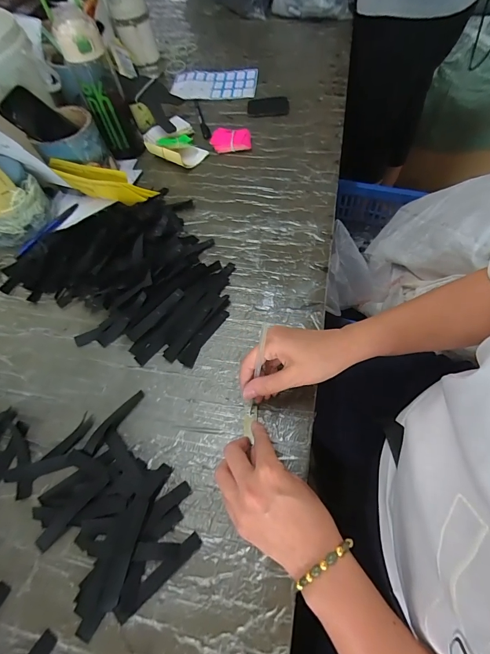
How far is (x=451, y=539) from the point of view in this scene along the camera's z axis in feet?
0.710

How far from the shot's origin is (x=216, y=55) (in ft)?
2.773

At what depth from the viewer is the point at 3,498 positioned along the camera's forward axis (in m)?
0.381

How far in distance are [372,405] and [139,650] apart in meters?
0.379

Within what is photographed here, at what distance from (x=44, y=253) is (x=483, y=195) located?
79.4 cm

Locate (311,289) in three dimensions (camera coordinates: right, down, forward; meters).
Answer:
(0.094, -0.054, 0.466)

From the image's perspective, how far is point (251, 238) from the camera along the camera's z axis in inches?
20.73

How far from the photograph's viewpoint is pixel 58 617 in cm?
32.6

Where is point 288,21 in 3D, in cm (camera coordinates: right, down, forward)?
(12.1, -83.7, 88.3)

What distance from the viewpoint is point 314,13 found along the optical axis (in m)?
0.842

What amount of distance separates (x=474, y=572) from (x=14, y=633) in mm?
391

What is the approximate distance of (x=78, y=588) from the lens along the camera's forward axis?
334mm

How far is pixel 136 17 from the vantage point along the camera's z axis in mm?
695

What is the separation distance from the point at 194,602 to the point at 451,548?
0.234 meters

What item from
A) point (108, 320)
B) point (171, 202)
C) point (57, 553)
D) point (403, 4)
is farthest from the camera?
point (403, 4)

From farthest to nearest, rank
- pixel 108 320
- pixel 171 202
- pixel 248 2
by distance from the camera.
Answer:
1. pixel 248 2
2. pixel 171 202
3. pixel 108 320

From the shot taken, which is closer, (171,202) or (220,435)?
(220,435)

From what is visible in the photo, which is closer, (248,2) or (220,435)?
(220,435)

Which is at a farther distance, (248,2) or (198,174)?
(248,2)

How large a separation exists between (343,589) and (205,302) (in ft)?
1.098

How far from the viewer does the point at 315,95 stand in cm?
70.8

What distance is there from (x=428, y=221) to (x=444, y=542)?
636 millimetres

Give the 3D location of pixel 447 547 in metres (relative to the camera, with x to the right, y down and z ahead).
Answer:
(0.131, 0.141, 0.216)
